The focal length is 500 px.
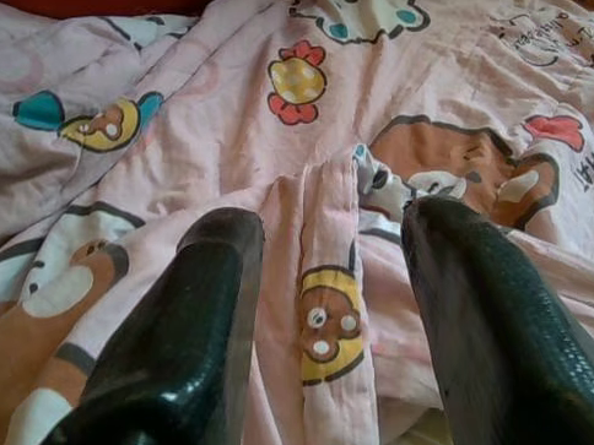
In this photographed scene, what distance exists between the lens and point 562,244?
0.377 meters

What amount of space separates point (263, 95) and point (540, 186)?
284 mm

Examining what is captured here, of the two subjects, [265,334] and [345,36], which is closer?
[265,334]

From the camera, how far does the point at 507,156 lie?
1.520 ft

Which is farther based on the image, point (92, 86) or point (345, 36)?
point (345, 36)

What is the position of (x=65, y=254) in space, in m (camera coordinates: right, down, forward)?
(-0.170, 0.023, 0.367)

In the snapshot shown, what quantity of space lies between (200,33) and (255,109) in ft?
0.388

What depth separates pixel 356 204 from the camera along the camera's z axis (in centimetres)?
35.2

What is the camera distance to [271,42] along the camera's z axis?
56.8cm

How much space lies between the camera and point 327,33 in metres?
0.585

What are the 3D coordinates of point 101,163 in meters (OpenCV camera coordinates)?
(-0.159, -0.048, 0.402)

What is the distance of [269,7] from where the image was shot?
63.8 centimetres

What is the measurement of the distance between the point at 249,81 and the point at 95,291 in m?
0.293

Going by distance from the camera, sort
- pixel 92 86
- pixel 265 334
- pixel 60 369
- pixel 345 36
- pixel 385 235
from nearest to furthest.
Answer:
pixel 60 369 → pixel 265 334 → pixel 385 235 → pixel 92 86 → pixel 345 36

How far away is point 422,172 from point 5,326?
34.6cm

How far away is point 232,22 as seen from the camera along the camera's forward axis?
57.1cm

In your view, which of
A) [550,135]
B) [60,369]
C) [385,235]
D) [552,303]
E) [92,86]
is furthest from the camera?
[550,135]

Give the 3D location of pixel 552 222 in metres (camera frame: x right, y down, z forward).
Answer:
(0.211, 0.000, 0.394)

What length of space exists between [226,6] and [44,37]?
0.226 m

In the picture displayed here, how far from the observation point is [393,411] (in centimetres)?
31.1

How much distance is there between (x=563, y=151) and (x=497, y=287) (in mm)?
470

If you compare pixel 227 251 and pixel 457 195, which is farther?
pixel 457 195

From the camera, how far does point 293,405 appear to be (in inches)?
11.62
